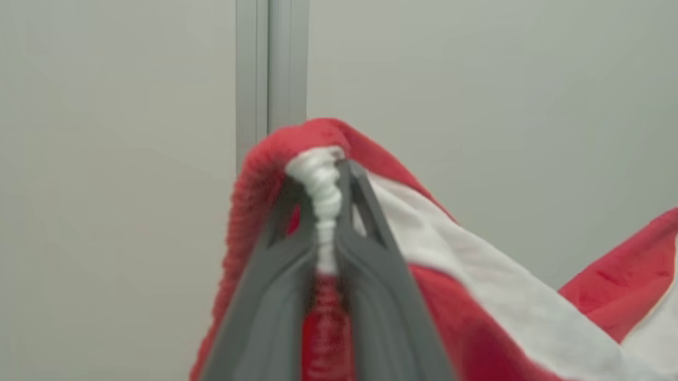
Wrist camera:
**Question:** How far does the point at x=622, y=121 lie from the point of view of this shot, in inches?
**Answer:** 25.3 inches.

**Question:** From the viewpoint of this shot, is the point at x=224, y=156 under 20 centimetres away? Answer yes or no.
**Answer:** No.

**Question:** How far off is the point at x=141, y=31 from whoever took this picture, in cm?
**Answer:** 33.5 centimetres.

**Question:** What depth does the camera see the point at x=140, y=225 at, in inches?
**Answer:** 14.0 inches.

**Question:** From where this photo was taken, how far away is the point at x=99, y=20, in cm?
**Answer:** 32.0 centimetres.

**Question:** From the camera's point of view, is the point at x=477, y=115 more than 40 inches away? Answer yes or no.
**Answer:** No.

